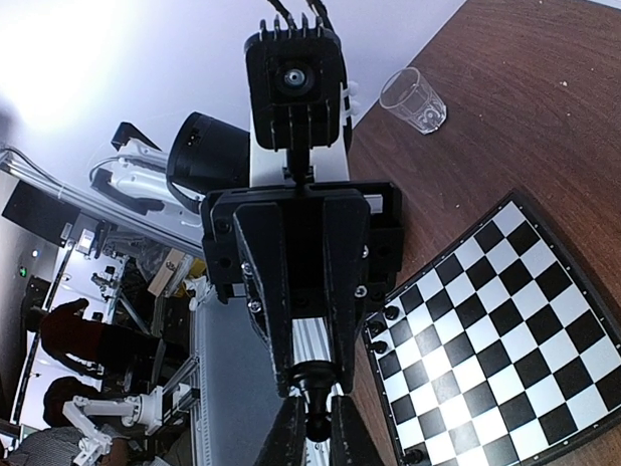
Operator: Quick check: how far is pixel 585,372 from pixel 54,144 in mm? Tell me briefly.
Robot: Just about 1002 mm.
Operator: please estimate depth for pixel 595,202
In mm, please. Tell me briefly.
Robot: The depth is 276 mm.
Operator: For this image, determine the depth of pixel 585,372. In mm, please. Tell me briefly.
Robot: 219 mm.
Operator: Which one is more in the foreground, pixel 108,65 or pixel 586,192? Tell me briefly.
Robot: Closer: pixel 586,192
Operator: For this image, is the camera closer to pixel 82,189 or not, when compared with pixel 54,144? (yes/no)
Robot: No.
